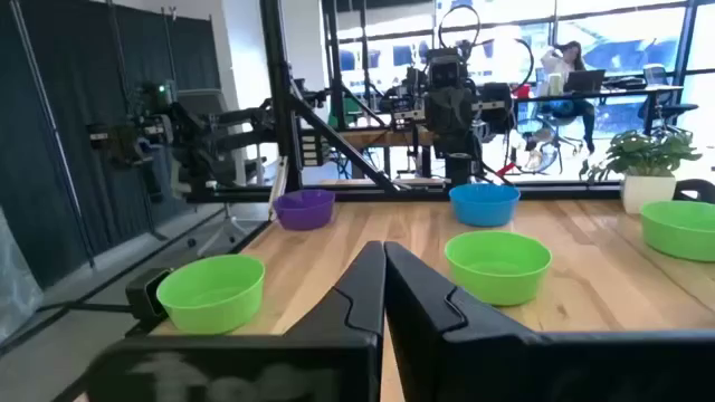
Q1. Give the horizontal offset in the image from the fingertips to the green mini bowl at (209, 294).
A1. It comes to 19.7 cm left.

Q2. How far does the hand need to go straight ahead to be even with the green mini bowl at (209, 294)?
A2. Around 29.1 cm to go.

